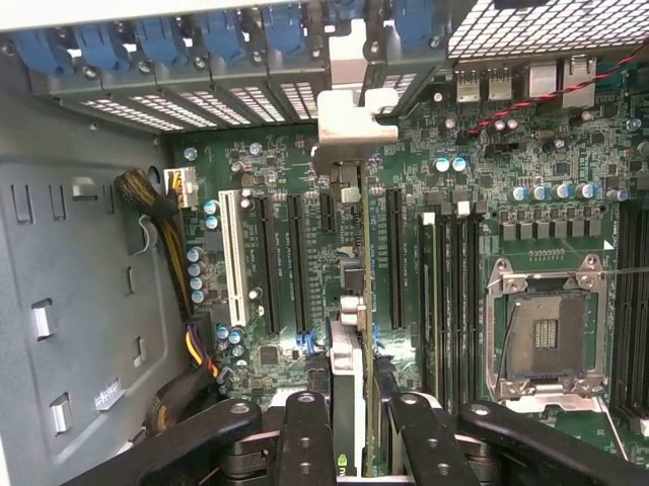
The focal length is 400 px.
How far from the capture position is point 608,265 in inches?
9.80

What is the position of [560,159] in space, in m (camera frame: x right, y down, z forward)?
(0.144, -0.054, 0.241)

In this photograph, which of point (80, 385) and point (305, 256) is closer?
point (80, 385)

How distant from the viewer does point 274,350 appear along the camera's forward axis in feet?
0.874

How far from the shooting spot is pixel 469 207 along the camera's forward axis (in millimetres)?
233

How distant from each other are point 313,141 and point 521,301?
0.544ft

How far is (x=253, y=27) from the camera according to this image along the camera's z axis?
0.134 metres

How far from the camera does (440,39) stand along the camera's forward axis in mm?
135

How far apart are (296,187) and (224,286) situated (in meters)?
0.080

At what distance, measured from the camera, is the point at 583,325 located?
254mm

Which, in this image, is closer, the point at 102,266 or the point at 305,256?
the point at 102,266

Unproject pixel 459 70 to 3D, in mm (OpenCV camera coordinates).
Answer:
(75, -98, 218)

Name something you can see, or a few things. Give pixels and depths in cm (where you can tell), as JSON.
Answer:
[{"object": "empty CPU socket", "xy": [544, 339], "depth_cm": 25.7}, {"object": "green motherboard", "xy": [506, 203], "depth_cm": 24.6}, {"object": "gpu", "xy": [351, 303]}]

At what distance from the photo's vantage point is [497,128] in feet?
0.752

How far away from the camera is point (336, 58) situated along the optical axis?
0.138m

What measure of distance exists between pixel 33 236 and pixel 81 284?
1.26 inches

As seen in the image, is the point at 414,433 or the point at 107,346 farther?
the point at 107,346

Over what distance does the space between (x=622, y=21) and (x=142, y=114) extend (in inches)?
8.46
